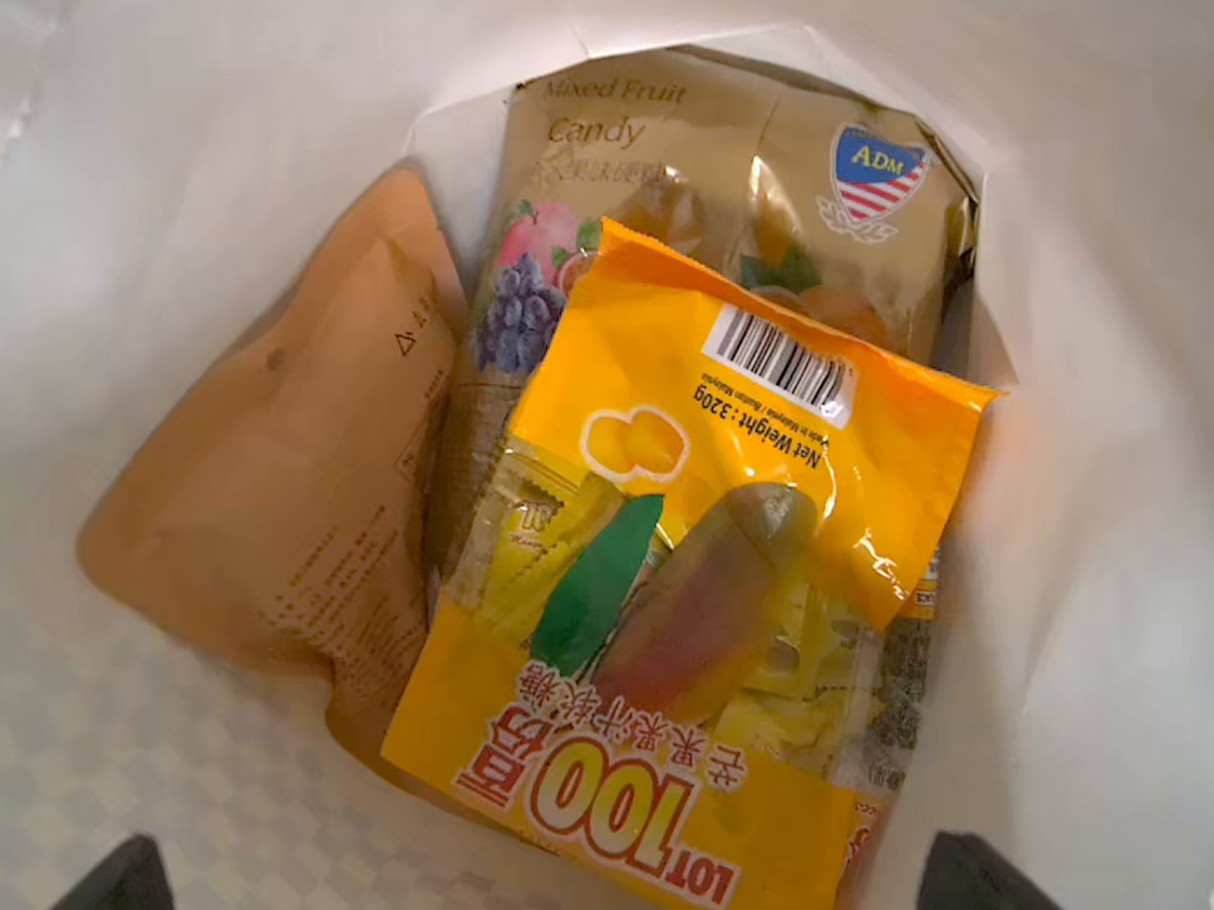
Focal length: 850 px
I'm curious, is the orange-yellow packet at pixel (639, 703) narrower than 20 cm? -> yes
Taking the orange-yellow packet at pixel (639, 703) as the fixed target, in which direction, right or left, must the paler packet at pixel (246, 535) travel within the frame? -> right
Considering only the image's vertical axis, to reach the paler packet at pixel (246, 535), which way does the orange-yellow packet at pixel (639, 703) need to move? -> up
